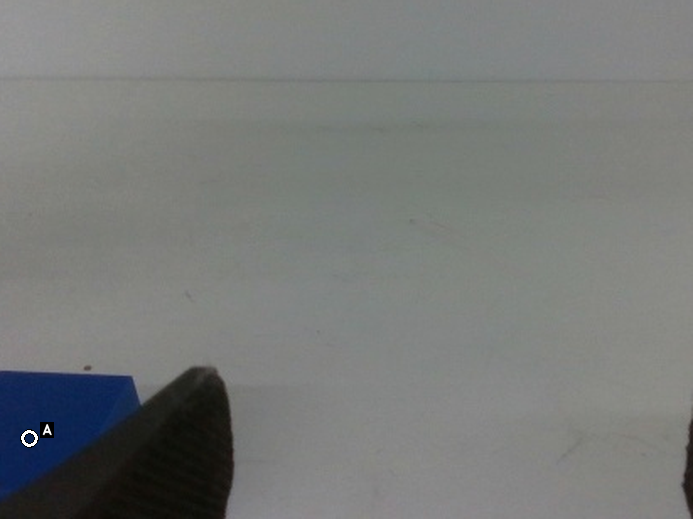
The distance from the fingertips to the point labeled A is 18.0 cm.
